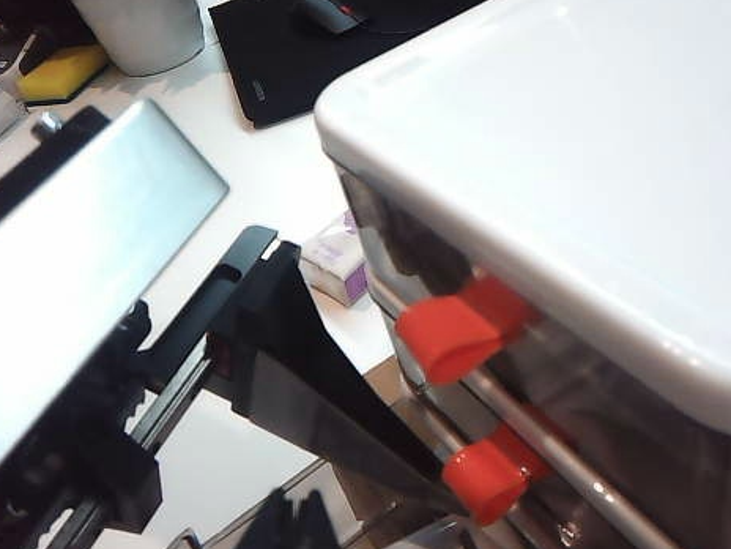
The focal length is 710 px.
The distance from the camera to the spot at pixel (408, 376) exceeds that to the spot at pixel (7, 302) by 11.7 centimeters.
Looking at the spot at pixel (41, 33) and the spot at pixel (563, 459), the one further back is the spot at pixel (41, 33).
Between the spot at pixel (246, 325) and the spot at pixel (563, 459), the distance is 8.7 centimeters.
